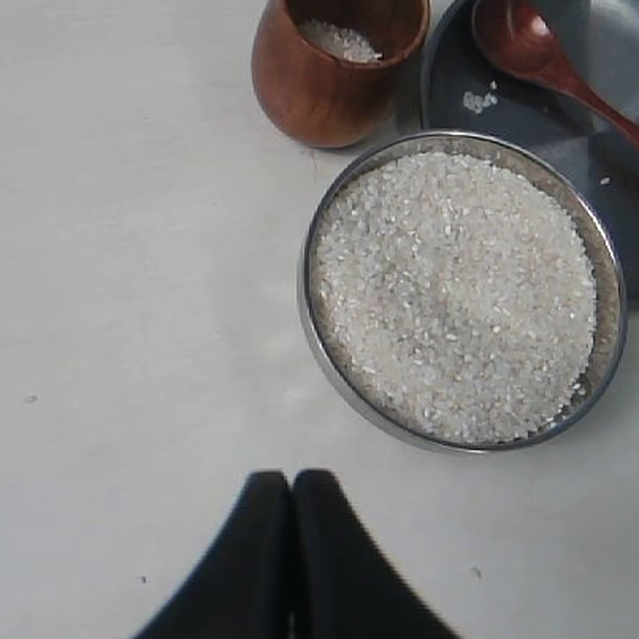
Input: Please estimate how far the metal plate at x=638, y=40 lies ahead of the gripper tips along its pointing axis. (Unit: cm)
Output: Estimated 37.0 centimetres.
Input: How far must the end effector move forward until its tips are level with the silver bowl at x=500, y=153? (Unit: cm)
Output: It's 24.6 centimetres.
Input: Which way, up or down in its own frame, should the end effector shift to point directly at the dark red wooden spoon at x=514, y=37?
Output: You'd move up.
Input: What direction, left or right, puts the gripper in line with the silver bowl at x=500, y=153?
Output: Right for the silver bowl at x=500, y=153.
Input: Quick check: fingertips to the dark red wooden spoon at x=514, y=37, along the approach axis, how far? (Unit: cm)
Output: 34.6 centimetres.
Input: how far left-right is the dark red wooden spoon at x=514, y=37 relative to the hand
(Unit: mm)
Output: Around 122 millimetres right.
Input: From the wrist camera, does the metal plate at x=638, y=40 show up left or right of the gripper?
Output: It's right for the metal plate at x=638, y=40.
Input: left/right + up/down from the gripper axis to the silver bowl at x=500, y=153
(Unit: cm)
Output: Move the gripper 9.4 centimetres right and 2.2 centimetres up.
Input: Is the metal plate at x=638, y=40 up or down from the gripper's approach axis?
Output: You'd move up.
